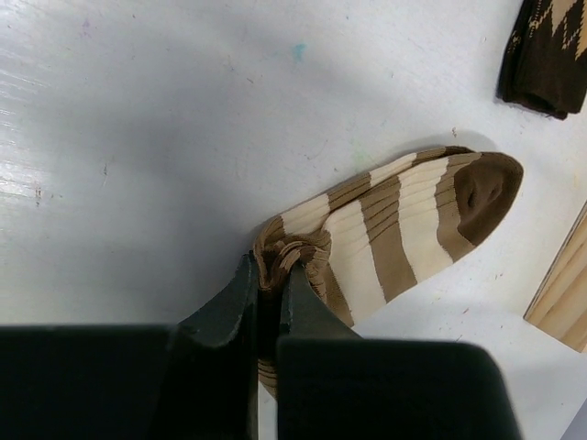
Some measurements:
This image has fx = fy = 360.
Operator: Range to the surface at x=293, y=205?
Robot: About 6.2 inches.
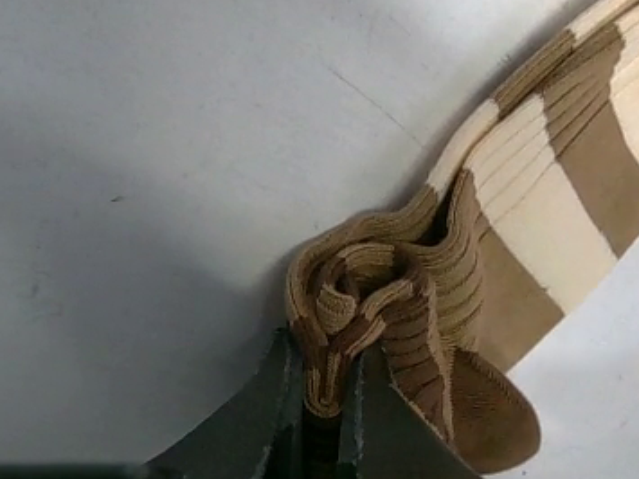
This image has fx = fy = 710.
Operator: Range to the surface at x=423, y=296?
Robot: About 5.8 inches.
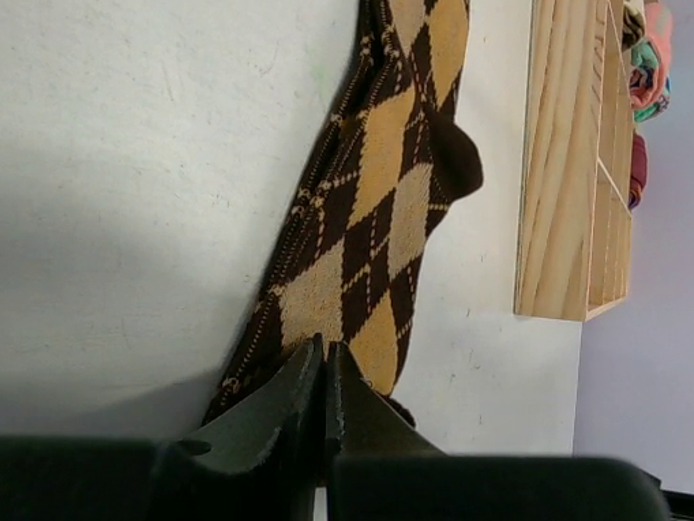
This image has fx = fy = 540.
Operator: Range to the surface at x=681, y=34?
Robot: About 28.3 inches.
